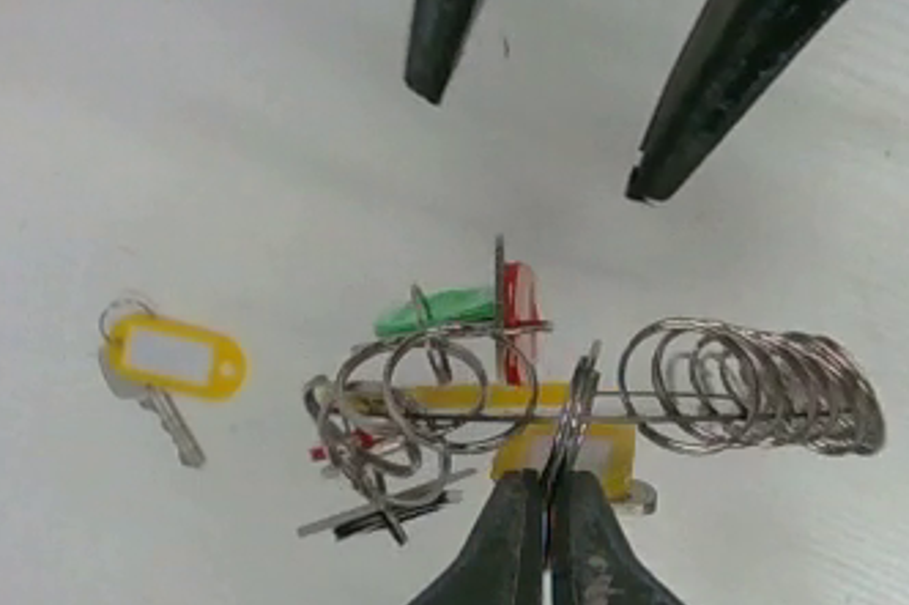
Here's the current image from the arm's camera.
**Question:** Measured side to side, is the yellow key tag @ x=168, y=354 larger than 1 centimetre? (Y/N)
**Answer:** Y

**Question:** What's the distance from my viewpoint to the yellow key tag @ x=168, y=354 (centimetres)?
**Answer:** 35.8 centimetres

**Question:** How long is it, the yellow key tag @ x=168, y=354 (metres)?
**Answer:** 0.049 metres

